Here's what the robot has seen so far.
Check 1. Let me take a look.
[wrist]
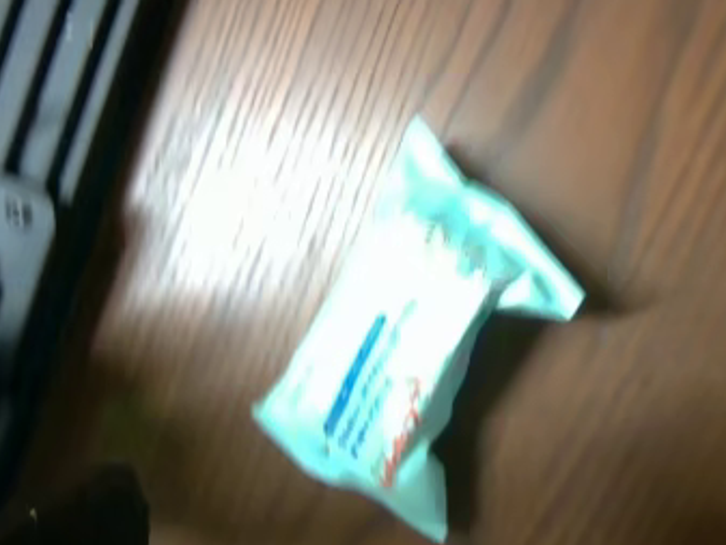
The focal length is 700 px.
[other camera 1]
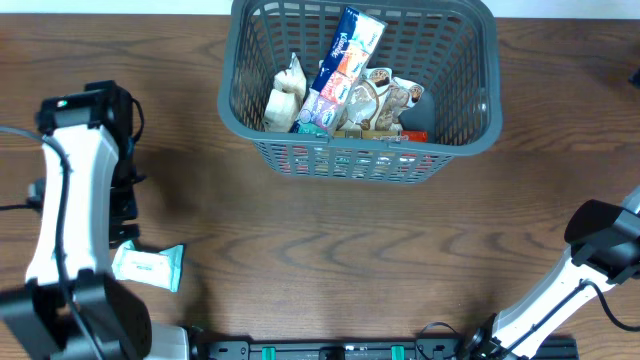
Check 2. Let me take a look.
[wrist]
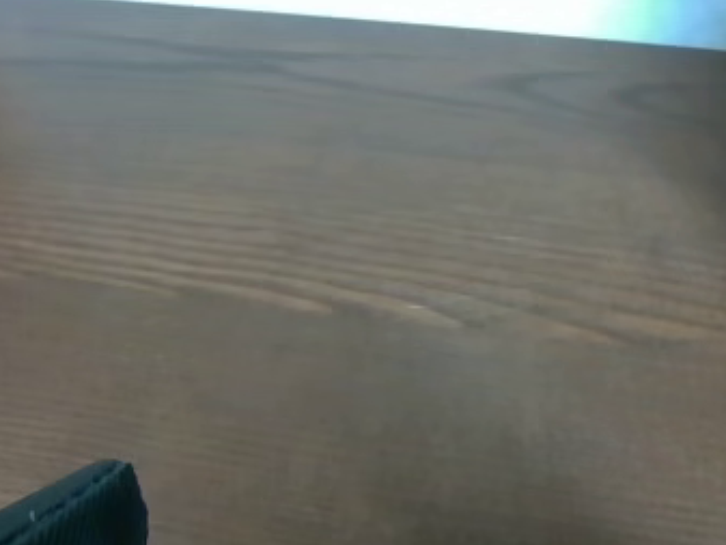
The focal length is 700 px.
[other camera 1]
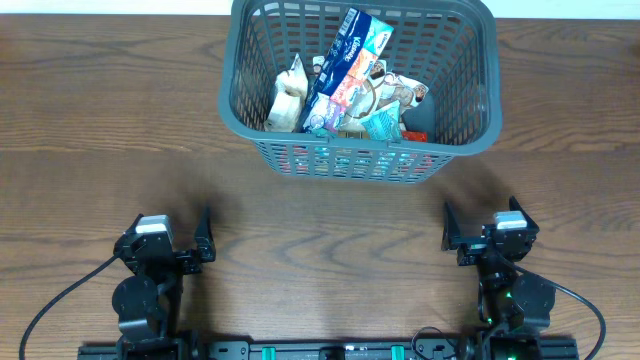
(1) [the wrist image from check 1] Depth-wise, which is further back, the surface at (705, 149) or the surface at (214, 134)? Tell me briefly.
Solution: It would be the surface at (214, 134).
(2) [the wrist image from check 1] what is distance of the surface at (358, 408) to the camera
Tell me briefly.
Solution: Somewhere near 23.5 cm.
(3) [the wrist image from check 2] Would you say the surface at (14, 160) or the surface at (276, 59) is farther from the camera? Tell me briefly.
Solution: The surface at (276, 59), I'd say.
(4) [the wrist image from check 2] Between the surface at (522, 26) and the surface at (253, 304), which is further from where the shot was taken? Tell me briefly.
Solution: The surface at (522, 26), it's more distant.
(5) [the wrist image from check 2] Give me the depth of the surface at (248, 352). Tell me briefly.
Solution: About 32.5 cm.
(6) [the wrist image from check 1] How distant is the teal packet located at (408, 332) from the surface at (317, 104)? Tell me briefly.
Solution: I get 10.4 cm.
